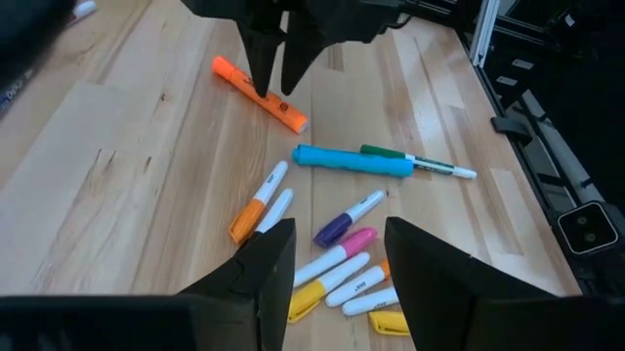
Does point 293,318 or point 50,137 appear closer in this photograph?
point 293,318

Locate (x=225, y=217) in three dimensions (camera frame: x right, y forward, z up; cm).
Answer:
(-7.0, 24.7, -3.1)

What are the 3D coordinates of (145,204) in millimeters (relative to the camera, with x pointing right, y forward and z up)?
(-127, 235, -19)

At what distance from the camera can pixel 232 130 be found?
0.981 feet

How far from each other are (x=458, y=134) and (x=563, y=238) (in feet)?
0.52

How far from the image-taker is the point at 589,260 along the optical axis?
1.020 feet

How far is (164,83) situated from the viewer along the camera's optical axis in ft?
1.01

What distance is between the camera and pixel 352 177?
306mm

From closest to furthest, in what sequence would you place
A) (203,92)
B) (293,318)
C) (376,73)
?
(293,318)
(203,92)
(376,73)

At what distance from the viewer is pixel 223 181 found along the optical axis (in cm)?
26.4

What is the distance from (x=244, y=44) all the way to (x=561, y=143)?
8.138ft

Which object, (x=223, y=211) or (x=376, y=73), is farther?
(x=376, y=73)

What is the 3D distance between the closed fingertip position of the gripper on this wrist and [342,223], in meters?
0.15

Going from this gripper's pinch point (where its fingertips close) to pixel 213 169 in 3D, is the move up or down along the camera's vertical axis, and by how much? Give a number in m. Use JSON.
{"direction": "up", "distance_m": 0.027}

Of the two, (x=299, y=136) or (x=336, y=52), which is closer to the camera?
(x=299, y=136)

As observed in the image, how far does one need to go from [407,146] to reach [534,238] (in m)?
0.16

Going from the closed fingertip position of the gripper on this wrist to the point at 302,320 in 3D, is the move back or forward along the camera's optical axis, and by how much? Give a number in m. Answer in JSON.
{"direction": "forward", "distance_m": 0.110}

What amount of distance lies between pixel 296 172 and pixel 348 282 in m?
0.11

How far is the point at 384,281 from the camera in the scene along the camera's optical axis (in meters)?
0.25

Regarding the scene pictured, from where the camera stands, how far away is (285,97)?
344mm

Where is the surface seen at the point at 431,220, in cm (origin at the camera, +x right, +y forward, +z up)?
(11.2, 30.4, -4.1)

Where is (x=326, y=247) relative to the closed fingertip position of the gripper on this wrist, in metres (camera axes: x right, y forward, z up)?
(0.000, 0.144, -0.036)

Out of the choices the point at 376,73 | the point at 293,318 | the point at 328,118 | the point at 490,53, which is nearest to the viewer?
the point at 293,318

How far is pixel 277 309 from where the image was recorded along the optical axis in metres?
0.08

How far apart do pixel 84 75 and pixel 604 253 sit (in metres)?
0.51

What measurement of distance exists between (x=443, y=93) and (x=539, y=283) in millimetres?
265

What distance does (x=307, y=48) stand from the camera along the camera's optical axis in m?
0.28
